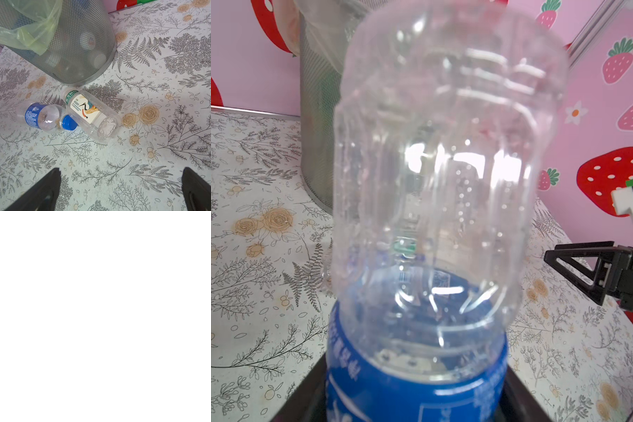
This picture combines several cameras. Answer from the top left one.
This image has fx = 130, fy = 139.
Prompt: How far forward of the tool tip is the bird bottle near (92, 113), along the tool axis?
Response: Approximately 4.8 inches.

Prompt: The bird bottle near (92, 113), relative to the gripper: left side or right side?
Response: Pretty sure it's left.

